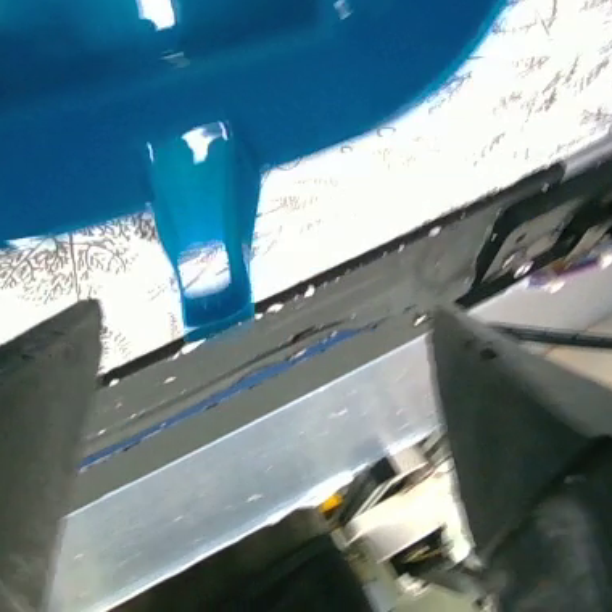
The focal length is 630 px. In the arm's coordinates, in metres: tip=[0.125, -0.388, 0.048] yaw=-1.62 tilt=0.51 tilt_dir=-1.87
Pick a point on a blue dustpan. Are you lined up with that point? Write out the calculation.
Blue dustpan: at (18, 39)
Going straight down, the gripper lands at: (202, 211)
Gap right in the picture ≈ -0.027 m
Gap up in the picture ≈ 0.069 m
Picture right, in the arm's axes = (cos(yaw), sin(yaw)) = (cos(-1.62), sin(-1.62)) = (-0.049, -0.999)
Picture up, in the arm's axes = (-sin(yaw), cos(yaw)) = (0.999, -0.049)
Move = gap right × picture right + gap up × picture up = -0.027 × (-0.049, -0.999) + 0.069 × (0.999, -0.049) = (0.070, 0.024) m
New position = tip + move = (0.125, -0.388) + (0.070, 0.024) = (0.195, -0.364) m
Distance to move = √(0.070² + 0.024²) = 0.074 m
Lined up (within 0.02 m)? 0.074 ≥ 0.02, so no
